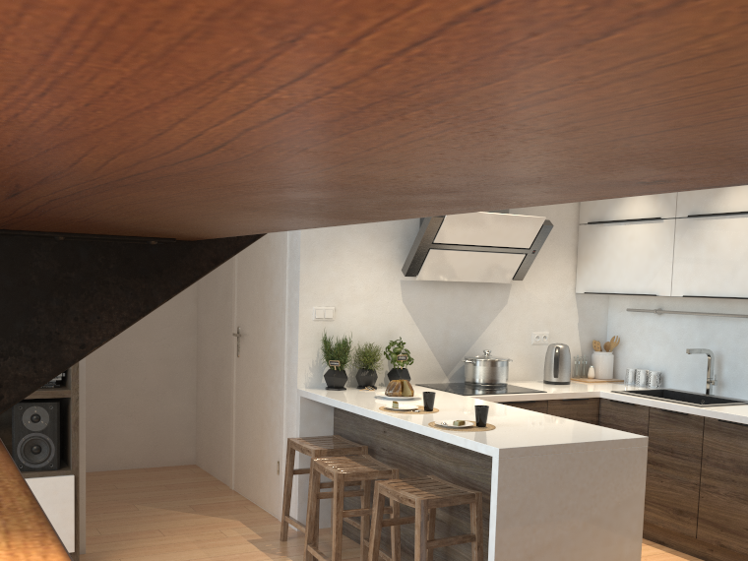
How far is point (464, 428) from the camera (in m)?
3.930
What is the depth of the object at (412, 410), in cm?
439.9
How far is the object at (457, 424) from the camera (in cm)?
390.7
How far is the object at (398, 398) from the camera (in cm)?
483.7
